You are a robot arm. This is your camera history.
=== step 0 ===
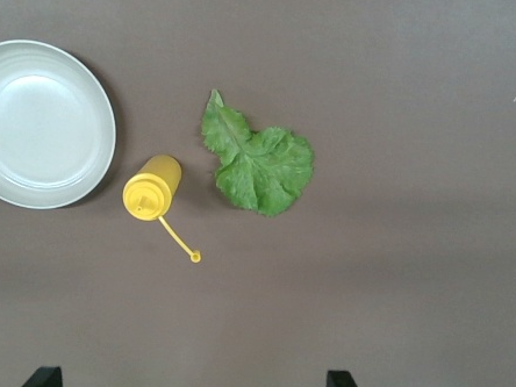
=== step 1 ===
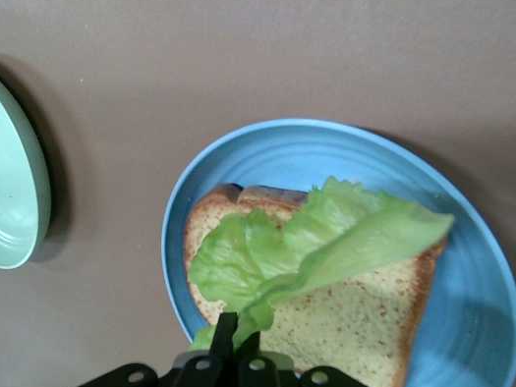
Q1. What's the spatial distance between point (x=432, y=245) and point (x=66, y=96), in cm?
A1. about 26.6 cm

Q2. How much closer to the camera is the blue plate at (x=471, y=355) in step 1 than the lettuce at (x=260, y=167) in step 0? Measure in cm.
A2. 39.1 cm

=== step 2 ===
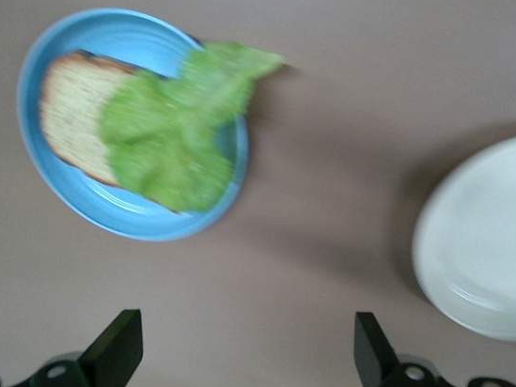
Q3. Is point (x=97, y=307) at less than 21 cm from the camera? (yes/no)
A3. no

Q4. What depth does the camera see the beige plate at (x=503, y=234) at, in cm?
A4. about 30.1 cm

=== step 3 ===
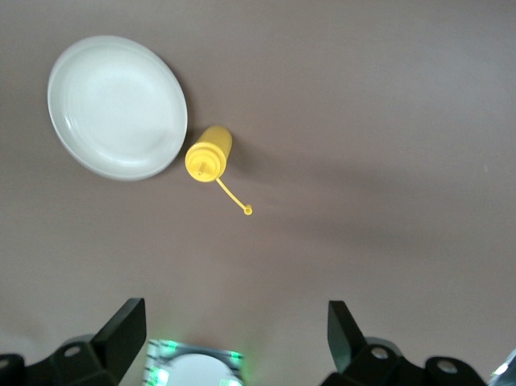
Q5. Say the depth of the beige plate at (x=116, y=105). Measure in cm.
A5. about 45.5 cm

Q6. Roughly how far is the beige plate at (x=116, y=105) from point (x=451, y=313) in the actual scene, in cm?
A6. about 71.8 cm

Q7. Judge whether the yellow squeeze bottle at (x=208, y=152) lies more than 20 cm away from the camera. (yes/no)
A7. yes

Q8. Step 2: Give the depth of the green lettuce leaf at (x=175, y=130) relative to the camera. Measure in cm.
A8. about 27.2 cm

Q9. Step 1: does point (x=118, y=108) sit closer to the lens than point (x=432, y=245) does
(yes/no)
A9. no

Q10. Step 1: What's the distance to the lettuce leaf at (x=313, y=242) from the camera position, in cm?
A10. about 17.5 cm

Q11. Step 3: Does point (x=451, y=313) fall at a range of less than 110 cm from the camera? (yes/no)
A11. yes

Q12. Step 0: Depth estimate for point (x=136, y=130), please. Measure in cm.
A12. about 55.4 cm

